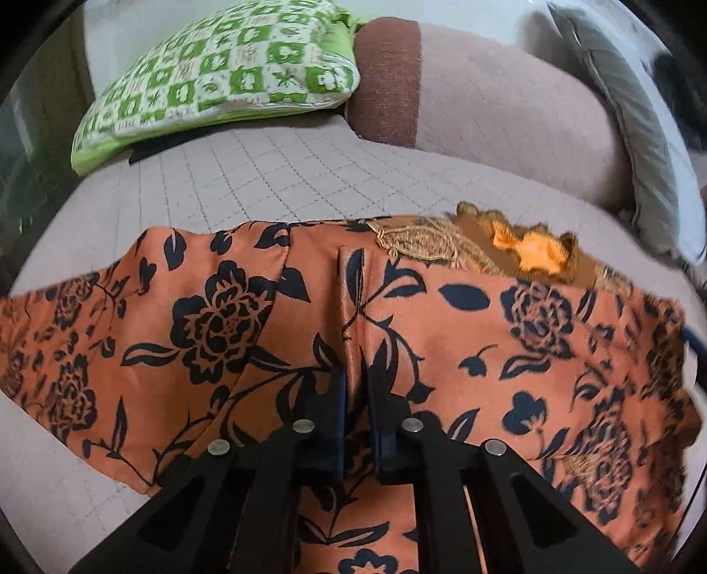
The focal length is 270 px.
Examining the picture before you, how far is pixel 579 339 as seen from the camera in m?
0.144

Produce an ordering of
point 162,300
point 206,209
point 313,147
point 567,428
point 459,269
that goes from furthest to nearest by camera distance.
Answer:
point 313,147, point 206,209, point 459,269, point 162,300, point 567,428

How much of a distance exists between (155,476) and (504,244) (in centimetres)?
27.5

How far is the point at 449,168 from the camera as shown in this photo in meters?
0.295

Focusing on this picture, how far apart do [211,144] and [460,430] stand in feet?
1.293

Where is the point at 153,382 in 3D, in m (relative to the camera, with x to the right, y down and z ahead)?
(-0.105, 0.042, 0.111)

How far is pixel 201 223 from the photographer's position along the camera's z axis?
0.675 feet

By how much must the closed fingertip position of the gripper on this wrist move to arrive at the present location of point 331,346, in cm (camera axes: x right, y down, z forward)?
(-1.1, -1.2, 1.0)

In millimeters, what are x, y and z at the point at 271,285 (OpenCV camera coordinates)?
(-47, -11, 155)

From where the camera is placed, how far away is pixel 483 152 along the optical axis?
322 mm

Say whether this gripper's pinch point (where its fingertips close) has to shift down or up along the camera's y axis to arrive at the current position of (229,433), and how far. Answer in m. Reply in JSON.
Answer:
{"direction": "down", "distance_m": 0.026}

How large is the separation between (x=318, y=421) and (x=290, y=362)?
57 mm

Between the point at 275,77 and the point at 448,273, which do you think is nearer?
the point at 448,273

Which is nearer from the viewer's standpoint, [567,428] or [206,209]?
[567,428]

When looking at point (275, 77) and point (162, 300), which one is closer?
point (162, 300)

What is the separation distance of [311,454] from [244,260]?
13.2cm

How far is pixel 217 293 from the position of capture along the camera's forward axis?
152 millimetres

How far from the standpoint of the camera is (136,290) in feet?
0.452

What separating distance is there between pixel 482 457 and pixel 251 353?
11.6 centimetres

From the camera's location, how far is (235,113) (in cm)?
26.2

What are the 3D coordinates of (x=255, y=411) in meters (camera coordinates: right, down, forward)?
(-0.046, 0.051, 0.117)

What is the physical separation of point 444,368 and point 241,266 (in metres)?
0.132

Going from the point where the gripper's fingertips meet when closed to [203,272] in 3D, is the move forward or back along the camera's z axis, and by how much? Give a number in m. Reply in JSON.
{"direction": "forward", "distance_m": 0.028}

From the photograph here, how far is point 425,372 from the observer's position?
12.4 centimetres

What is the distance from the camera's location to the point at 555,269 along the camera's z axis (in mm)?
185

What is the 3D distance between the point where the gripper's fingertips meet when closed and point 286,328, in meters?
0.043

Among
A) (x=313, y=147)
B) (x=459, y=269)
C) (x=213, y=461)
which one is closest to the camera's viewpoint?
(x=213, y=461)
